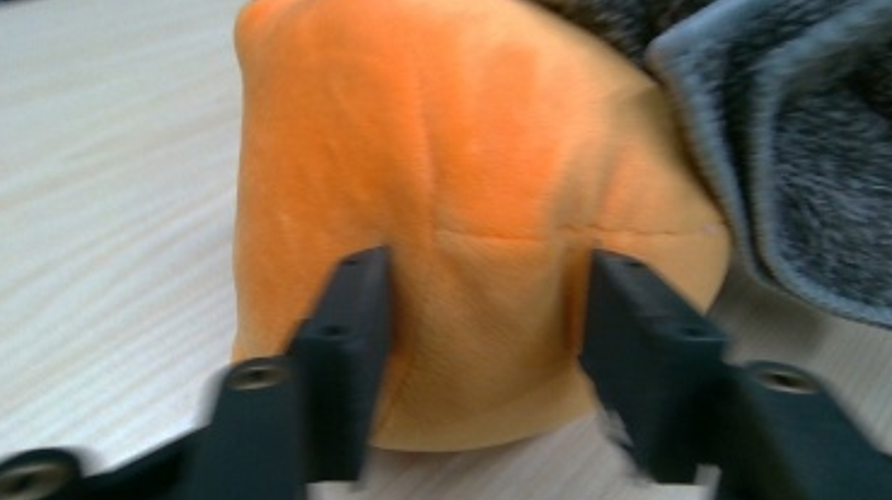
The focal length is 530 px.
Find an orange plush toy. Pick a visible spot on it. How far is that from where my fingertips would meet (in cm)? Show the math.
Where the fingertips would meet: pixel (490, 295), depth ≈ 11.2 cm
Orange plush toy: pixel (462, 138), depth ≈ 9.3 cm
Ahead = object depth - fingertip depth = 9.3 - 11.2 = -1.9 cm
Right of the fingertips ≈ -0.7 cm
Down from the fingertips ≈ -2.9 cm
Total distance = √(ahead² + right² + down²) = √((-1.9)² + (-0.7)² + (-2.9)²) = 3.5 cm
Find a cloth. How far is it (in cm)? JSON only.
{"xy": [798, 175], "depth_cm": 14.1}
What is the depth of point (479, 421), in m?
0.106
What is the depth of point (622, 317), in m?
0.080
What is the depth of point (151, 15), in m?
0.317
